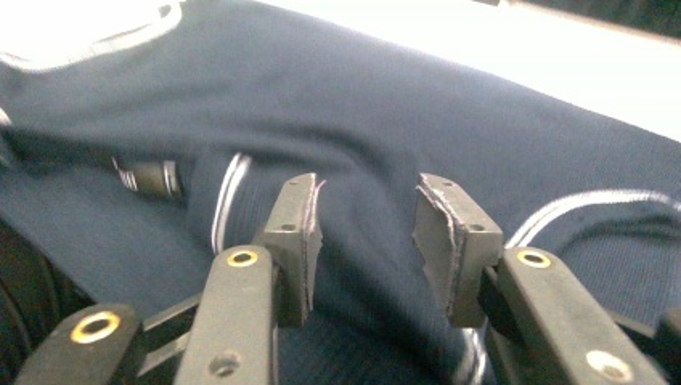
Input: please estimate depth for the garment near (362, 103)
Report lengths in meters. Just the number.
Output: 0.263
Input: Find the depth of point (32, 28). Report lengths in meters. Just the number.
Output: 0.327
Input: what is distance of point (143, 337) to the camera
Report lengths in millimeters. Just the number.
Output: 61
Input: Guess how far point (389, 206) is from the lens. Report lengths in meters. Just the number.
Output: 0.203
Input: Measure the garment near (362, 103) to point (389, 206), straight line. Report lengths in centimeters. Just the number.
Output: 9.7
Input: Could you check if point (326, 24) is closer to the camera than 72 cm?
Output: yes
